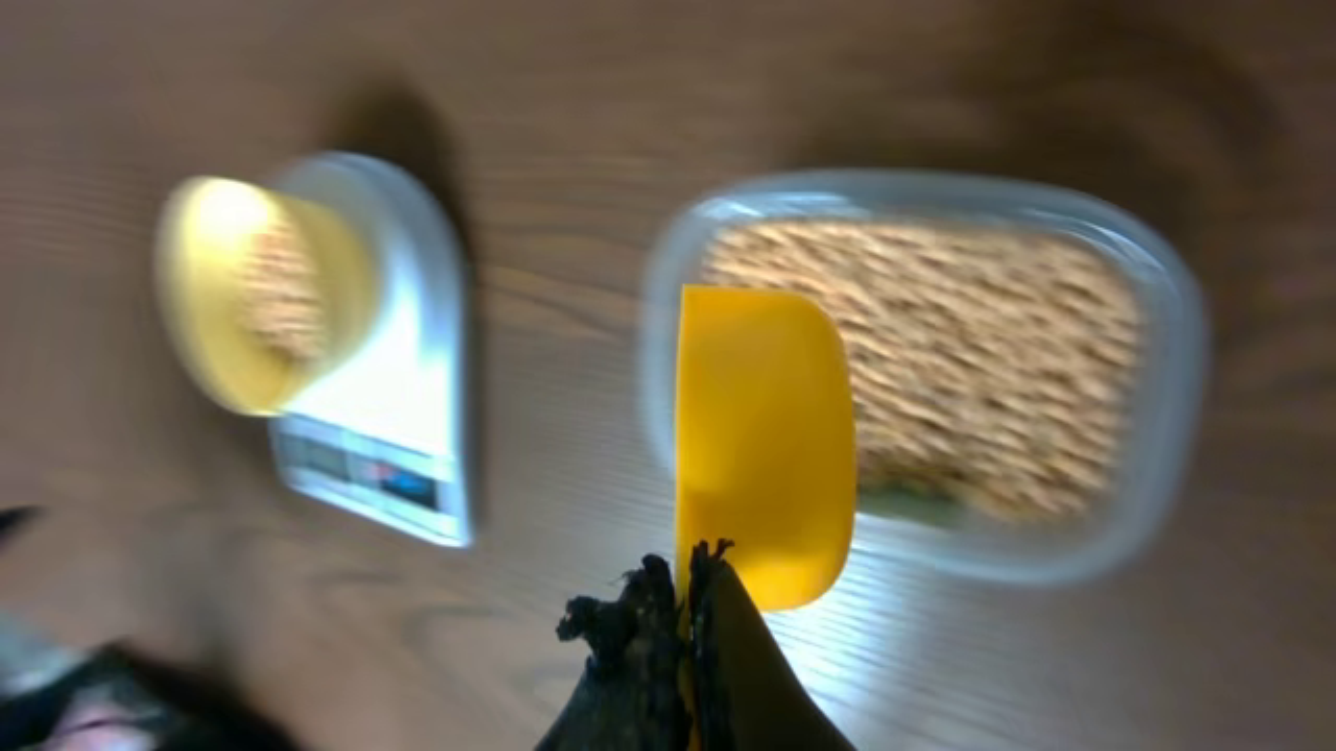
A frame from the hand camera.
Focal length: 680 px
**Question:** Pushing it away from the image centre, which direction does the scale seen at (368,434) go: right or left?
**Answer:** Left

**Question:** Swinging the camera left or right would put the scale seen at (368,434) closer to the centre of view. Which is it?
**Answer:** Left

